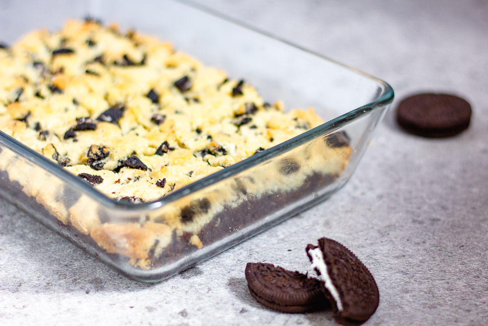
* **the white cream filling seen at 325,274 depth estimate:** 39 cm
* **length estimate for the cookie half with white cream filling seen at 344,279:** 4 cm
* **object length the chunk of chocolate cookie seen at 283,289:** 4 cm
